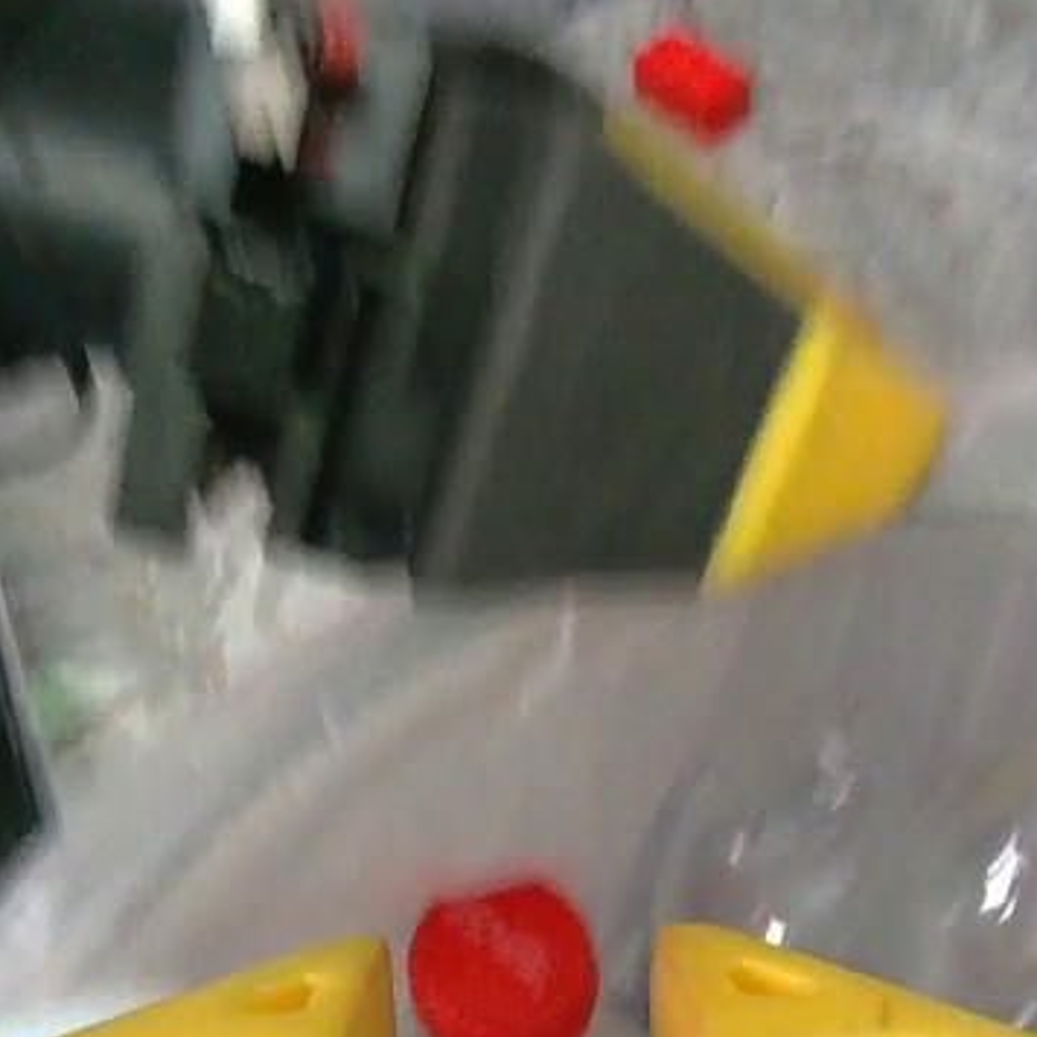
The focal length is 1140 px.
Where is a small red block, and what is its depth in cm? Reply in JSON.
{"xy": [688, 80], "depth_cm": 57.3}
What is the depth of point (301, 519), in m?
0.14
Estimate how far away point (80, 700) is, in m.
0.49
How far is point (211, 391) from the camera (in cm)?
12.8
